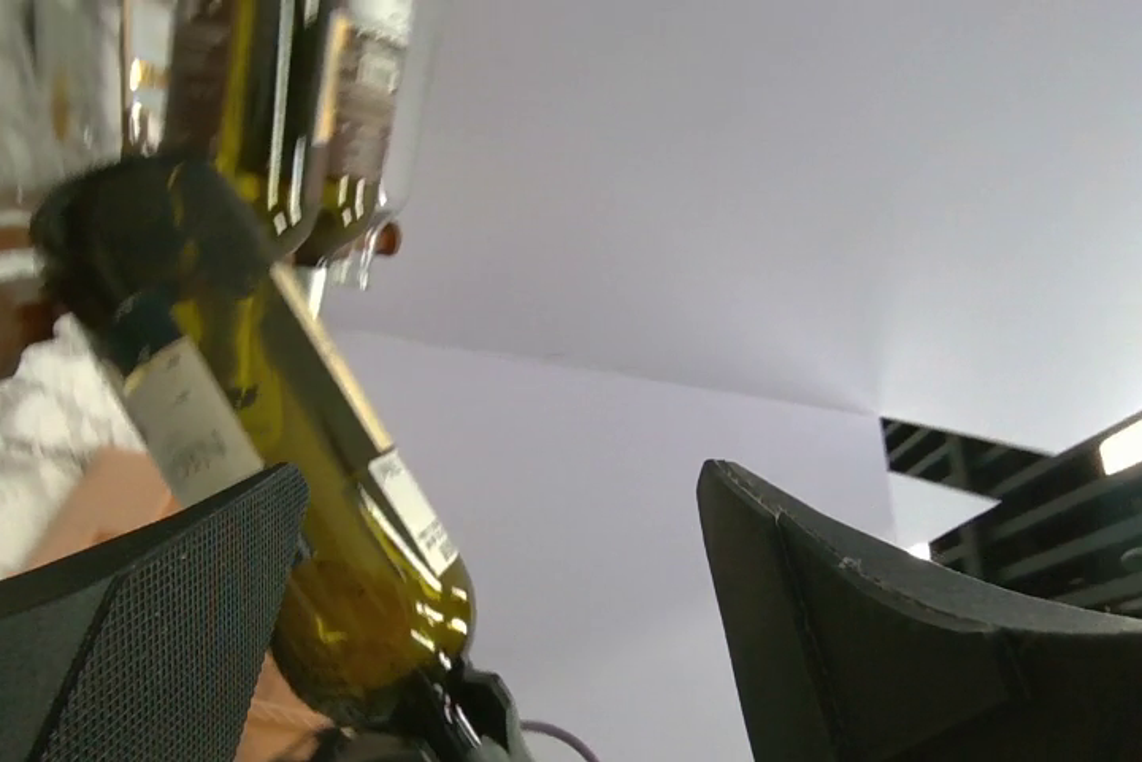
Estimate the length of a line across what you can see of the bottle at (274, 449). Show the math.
Physical span ≈ 20.3 cm
Edges: (104, 168), (416, 684)
Apparent span = √((416 − 104)² + (684 − 168)²) = 603 px
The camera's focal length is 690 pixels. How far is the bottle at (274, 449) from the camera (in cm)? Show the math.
Distance from the camera = focal length × physical span ÷ apparent span = 690 × 20.3 ÷ 603 = 23.2 cm
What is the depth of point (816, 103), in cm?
64.5
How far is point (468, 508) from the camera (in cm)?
100.1
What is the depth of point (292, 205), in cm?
32.7
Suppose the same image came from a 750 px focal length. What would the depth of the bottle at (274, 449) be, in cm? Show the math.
Distance from the camera = focal length × physical span ÷ apparent span = 750 × 20.3 ÷ 603 = 25.2 cm
